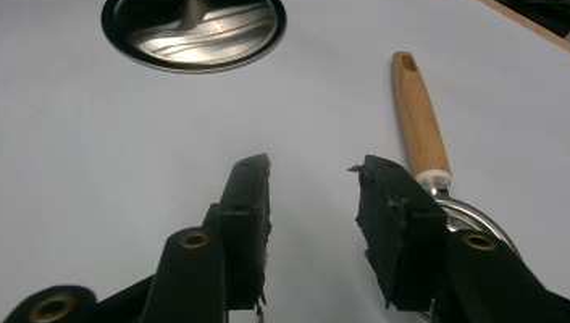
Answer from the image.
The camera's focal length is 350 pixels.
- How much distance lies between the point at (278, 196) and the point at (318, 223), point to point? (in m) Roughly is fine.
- About 0.03 m.
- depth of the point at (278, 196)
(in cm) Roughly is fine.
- About 20 cm.
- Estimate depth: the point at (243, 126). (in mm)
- About 227 mm.
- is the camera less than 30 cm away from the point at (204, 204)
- Yes.
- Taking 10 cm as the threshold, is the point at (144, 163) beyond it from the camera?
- Yes.
